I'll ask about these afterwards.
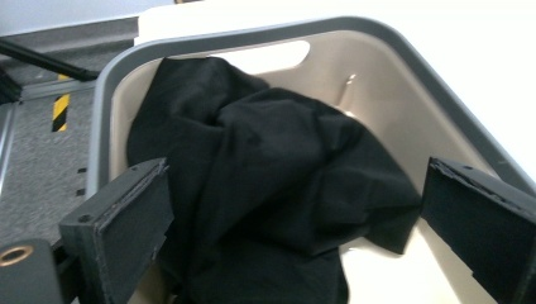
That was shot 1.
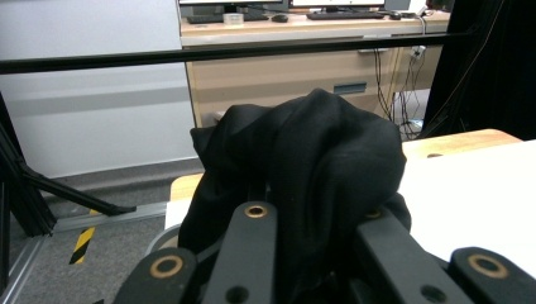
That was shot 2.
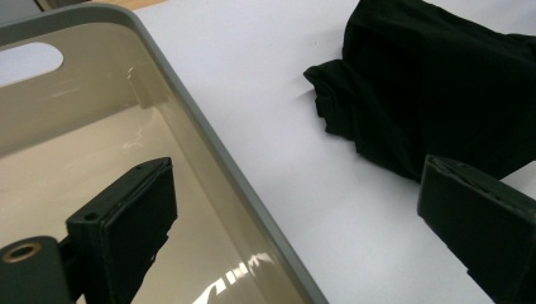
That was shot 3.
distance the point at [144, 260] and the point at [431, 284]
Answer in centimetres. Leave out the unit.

17.4

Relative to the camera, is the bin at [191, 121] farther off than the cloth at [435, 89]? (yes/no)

no

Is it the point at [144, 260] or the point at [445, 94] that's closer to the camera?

point at [144, 260]

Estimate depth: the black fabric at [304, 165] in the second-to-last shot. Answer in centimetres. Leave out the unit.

7.8

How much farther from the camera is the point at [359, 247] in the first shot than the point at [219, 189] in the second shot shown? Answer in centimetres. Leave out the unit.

7.2

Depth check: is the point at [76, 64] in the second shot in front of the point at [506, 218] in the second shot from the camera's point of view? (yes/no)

no

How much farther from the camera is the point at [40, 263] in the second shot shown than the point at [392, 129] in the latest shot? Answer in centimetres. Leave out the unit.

86.6

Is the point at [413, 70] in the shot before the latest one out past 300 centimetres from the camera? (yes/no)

no

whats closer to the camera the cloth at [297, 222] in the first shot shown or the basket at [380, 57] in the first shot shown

cloth

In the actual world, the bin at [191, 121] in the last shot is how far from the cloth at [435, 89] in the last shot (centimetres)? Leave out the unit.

15.0

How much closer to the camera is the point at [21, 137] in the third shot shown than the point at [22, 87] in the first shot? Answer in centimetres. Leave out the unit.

89.3

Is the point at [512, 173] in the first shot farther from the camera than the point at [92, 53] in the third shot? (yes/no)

no

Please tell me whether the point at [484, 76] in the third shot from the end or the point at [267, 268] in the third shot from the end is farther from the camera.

point at [484, 76] in the third shot from the end

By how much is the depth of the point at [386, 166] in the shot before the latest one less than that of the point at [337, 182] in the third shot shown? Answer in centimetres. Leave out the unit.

12.9

